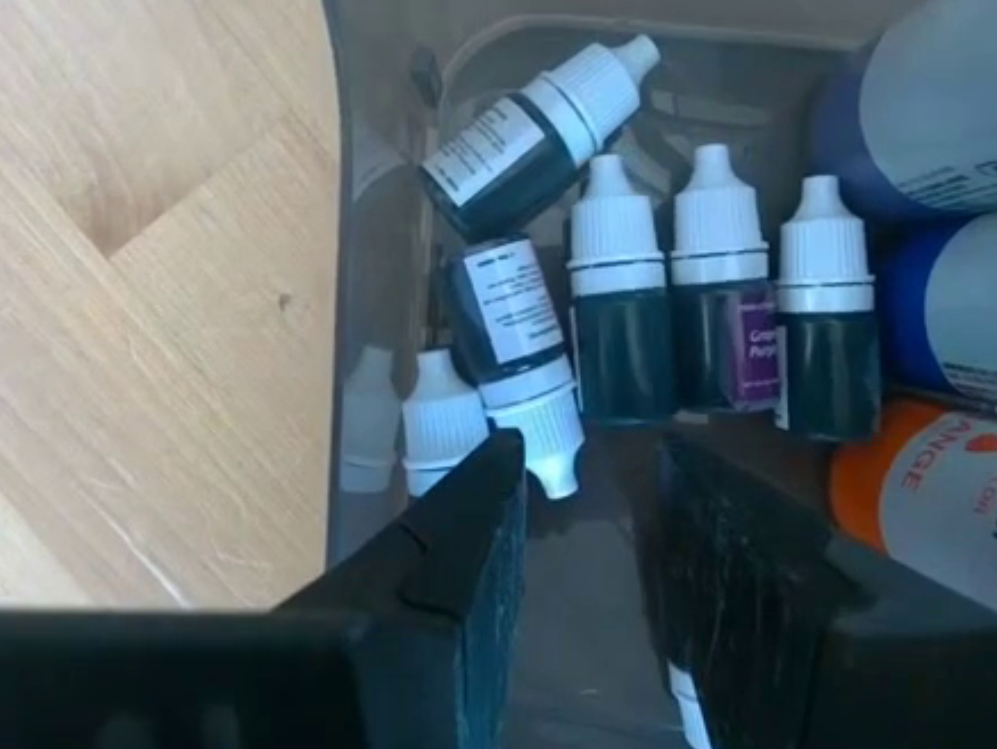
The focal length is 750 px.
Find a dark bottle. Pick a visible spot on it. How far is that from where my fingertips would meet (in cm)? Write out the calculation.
Where the fingertips would meet: pixel (596, 474), depth: about 10.9 cm
Dark bottle: pixel (504, 169), depth: about 12.7 cm
Ahead = object depth - fingertip depth = 12.7 - 10.9 = 1.8 cm
Right of the fingertips: about -1.4 cm
Down from the fingertips: about -4.9 cm
Straight-line distance = sqrt(ahead^2 + right^2 + down^2) = sqrt(1.8^2 + (-1.4)^2 + (-4.9)^2) = 5.4 cm
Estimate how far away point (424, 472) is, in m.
0.130
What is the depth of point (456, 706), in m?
0.060
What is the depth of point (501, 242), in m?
0.131
